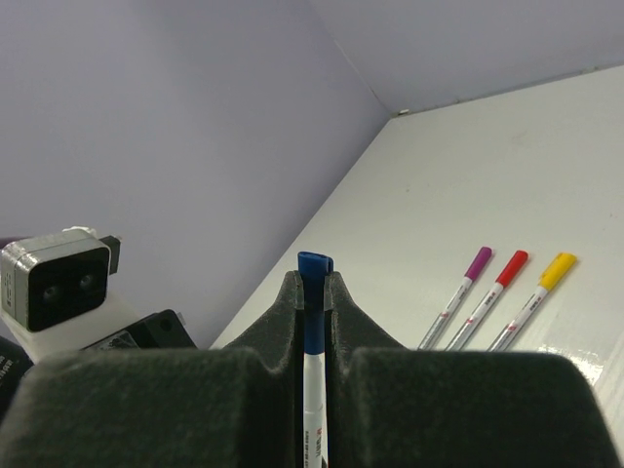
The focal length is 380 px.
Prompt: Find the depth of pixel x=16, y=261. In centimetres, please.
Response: Around 17.3 centimetres.

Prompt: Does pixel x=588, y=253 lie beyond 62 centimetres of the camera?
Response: No

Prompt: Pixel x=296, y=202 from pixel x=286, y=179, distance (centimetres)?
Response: My estimate is 5.3 centimetres.

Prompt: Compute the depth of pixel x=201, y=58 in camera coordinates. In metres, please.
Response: Approximately 0.696 metres.

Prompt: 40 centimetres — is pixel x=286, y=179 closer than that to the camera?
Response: No

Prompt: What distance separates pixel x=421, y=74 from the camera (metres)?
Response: About 0.755 metres.

